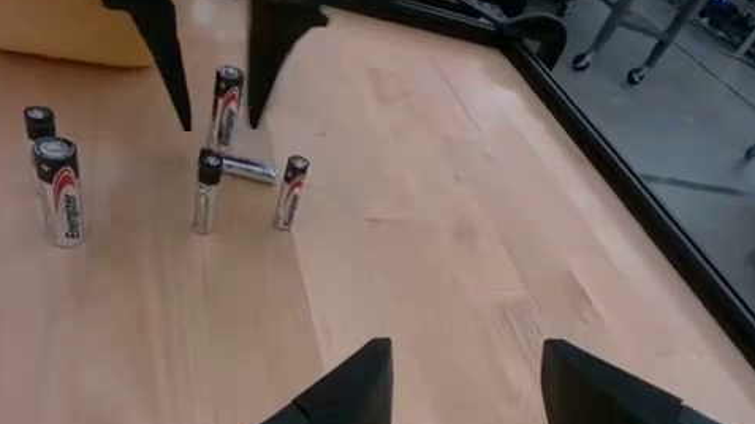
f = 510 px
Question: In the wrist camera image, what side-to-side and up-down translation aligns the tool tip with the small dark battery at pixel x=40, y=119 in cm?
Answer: left 15.6 centimetres, up 4.0 centimetres

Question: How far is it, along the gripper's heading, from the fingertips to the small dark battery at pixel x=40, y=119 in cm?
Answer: roughly 10.5 centimetres

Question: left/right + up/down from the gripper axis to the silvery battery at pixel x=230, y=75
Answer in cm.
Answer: left 10.6 centimetres, up 5.6 centimetres

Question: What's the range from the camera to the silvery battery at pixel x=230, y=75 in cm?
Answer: roughly 25.5 centimetres

